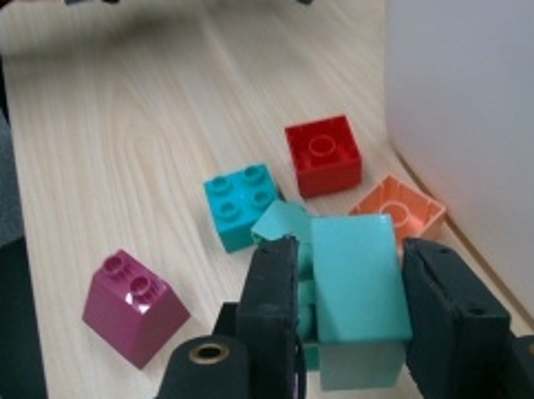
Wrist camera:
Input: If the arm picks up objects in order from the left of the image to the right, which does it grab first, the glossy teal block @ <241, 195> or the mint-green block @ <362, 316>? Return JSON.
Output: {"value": "the glossy teal block"}
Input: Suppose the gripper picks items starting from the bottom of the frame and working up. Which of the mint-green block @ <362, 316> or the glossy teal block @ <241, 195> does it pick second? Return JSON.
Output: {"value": "the glossy teal block"}
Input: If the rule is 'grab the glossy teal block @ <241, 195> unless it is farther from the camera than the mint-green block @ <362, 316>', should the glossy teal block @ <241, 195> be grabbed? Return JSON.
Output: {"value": "no"}
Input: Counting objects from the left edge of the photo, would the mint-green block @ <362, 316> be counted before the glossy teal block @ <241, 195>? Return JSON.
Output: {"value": "no"}
